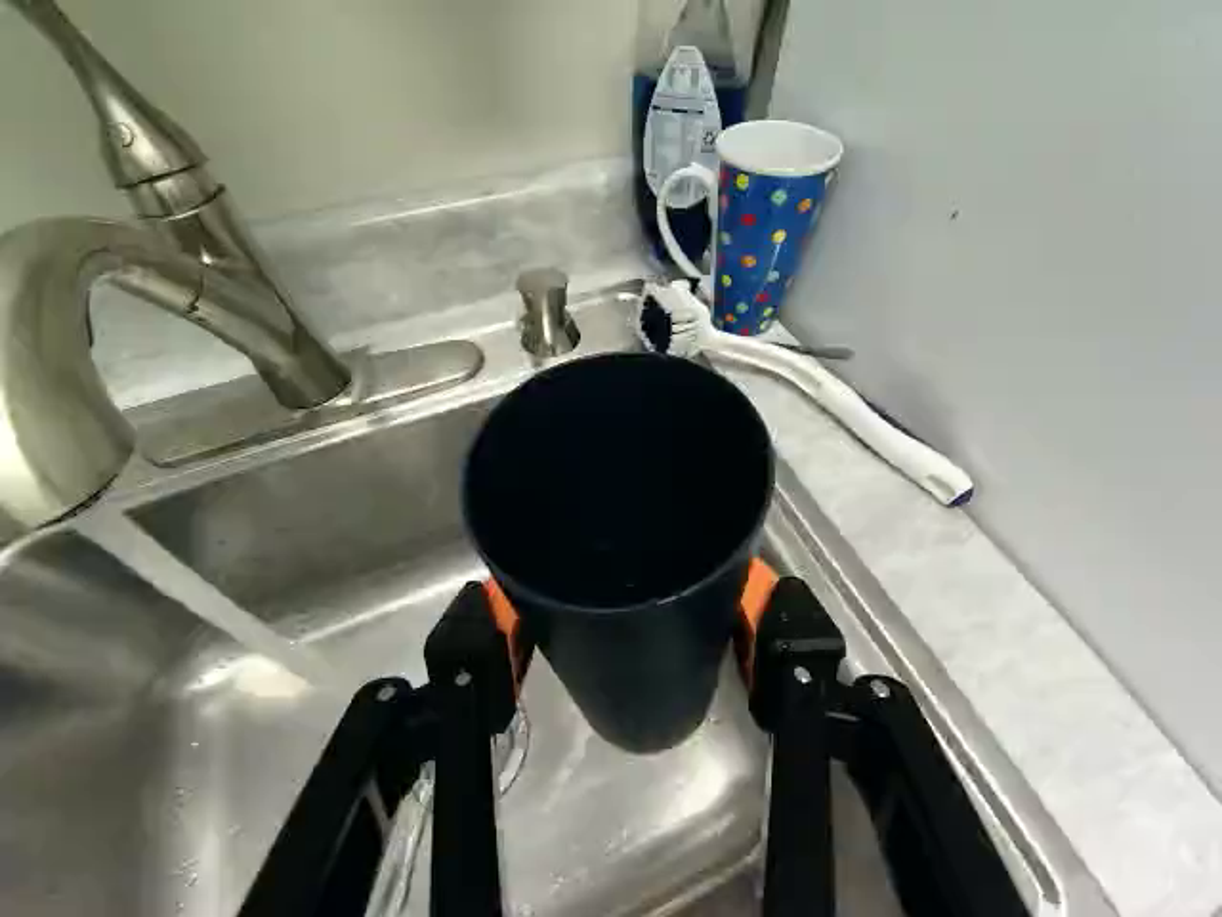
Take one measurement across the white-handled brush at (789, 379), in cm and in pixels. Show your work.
Physical span ≈ 27.4 cm
Edge pixels: (642, 301), (967, 473)
Span in pixels = √((967 − 642)² + (473 − 301)²) = 368 px
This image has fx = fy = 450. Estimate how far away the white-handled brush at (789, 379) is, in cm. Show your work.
Depth = focal length × physical span ÷ span in pixels = 450 × 27.4 ÷ 368 = 33.5 cm
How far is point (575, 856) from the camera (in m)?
0.375
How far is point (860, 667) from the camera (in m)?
0.265
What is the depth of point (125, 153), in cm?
21.6
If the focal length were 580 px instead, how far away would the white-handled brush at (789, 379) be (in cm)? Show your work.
Depth = focal length × physical span ÷ span in pixels = 580 × 27.4 ÷ 368 = 43.2 cm
